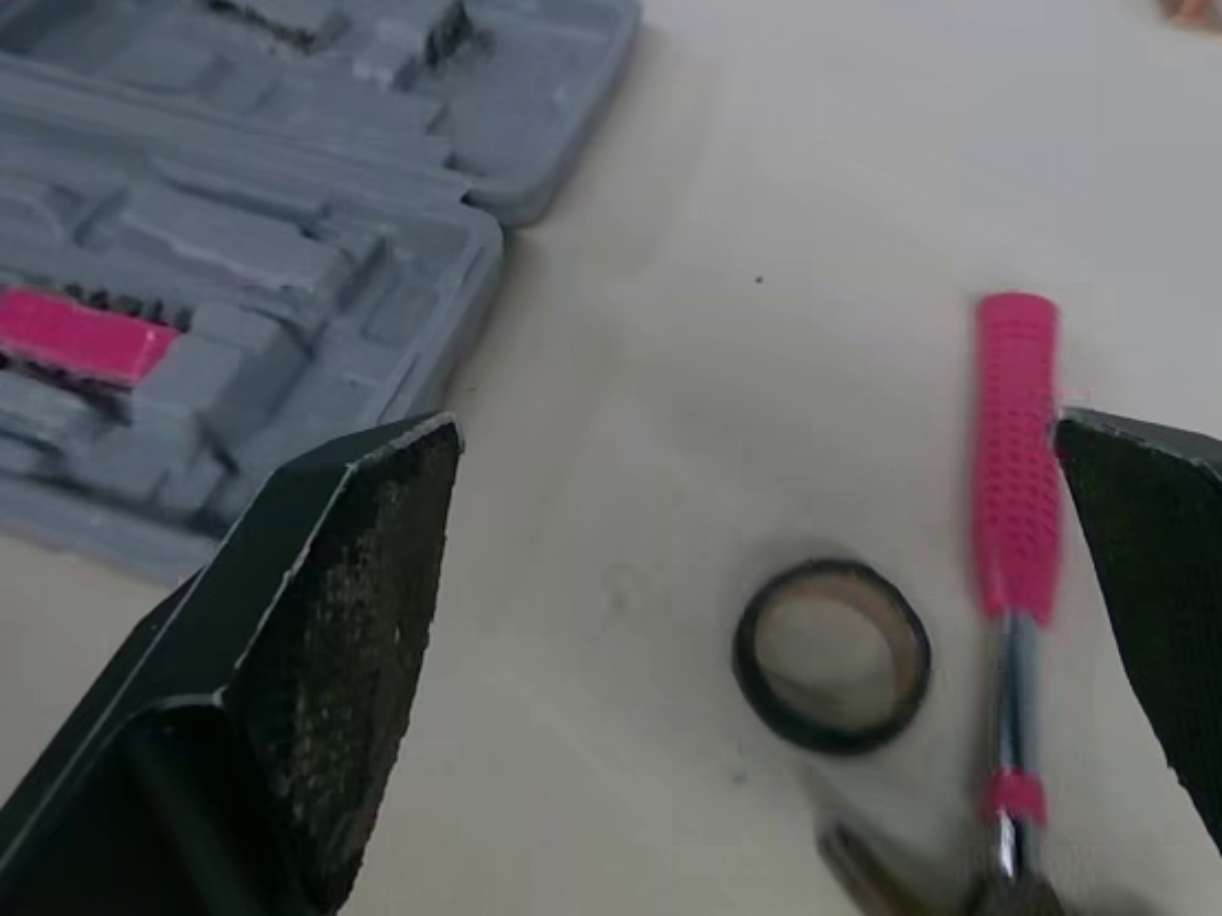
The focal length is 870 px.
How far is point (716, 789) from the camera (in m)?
0.169
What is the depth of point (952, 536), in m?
0.209
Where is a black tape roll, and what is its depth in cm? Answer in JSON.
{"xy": [850, 584], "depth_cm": 19.8}
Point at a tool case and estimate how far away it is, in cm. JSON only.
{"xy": [263, 128], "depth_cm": 27.2}
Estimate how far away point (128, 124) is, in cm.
26.3
